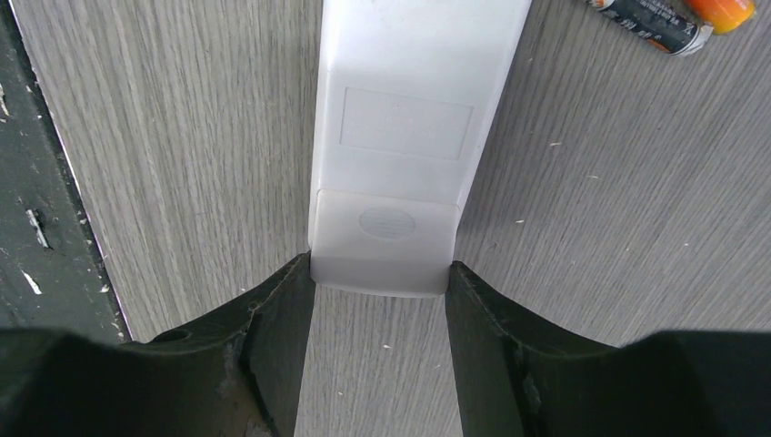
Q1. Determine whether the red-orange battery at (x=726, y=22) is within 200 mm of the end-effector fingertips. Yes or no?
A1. yes

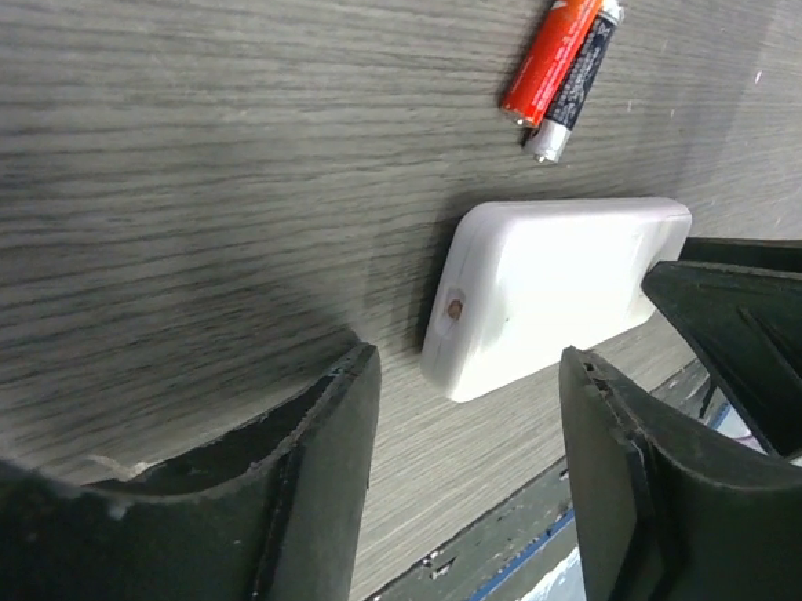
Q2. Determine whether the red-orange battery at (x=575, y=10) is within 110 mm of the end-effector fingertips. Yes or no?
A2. yes

